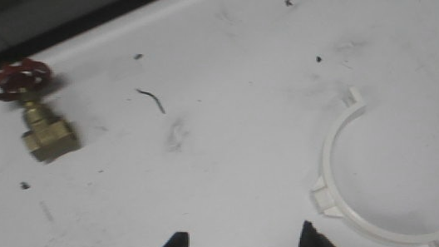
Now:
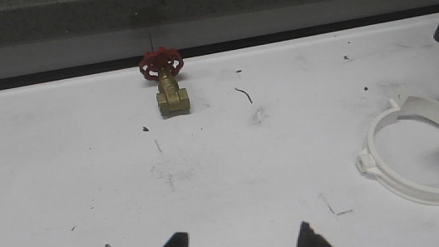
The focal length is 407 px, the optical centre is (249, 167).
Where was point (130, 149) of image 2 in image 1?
[8, 225]
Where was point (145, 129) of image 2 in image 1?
[24, 185]
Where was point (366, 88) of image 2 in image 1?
[319, 58]
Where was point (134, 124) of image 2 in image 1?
[7, 180]
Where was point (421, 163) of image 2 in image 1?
[393, 178]
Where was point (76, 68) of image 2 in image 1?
out of view
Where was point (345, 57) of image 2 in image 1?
[287, 2]
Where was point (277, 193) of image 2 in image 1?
out of view
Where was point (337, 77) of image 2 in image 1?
[278, 44]
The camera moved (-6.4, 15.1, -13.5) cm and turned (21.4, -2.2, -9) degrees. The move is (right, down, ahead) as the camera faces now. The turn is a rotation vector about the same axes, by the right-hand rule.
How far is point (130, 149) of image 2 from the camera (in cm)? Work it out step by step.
In image 1: (8, 225)
Lens distortion: small
Corrected for the turn = (8, 225) rotated by (-21.4, 2.2, 9) degrees = (-16, 349)
Disparity in y = 349 - 149 = 200 px
Pixels from centre = 349 - 167 = 182 px
Depth = (focal length × move down - pixels from centre × move ahead) / disparity = (407 × 15.1 - 182 × (-13.5)) / 200 = (6145.7 - (-2457)) / 200 = 8602.7 / 200 = 43.0 cm
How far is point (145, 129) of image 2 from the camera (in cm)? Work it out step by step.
In image 1: (24, 185)
Lens distortion: small
Corrected for the turn = (24, 185) rotated by (-21.4, 2.2, 9) degrees = (16, 307)
Disparity in y = 307 - 129 = 178 px
Pixels from centre = 307 - 167 = 140 px
Depth = (focal length × move down - pixels from centre × move ahead) / disparity = (407 × 15.1 - 140 × (-13.5)) / 178 = (6145.7 - (-1890)) / 178 = 8035.7 / 178 = 45.1 cm
